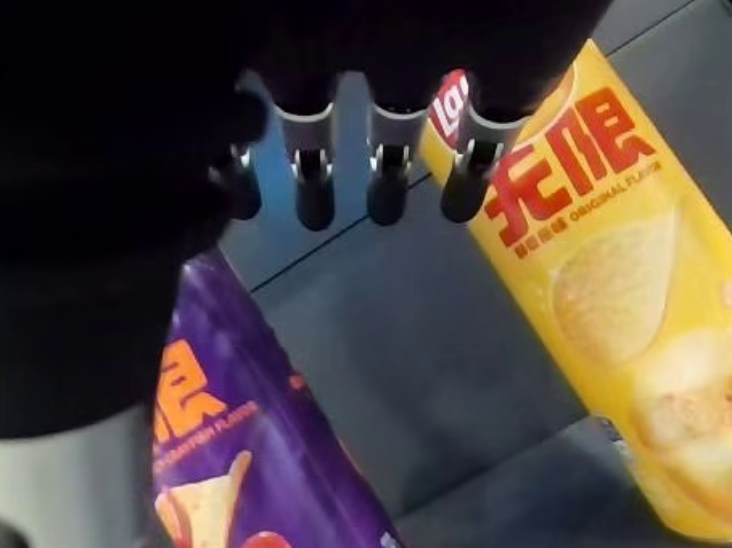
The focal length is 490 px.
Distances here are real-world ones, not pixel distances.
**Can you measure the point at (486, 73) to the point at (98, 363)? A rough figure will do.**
Looks like 77 mm.

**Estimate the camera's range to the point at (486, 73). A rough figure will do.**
Maybe 89 mm.

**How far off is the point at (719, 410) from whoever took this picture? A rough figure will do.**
It's roughly 175 mm from the lens.

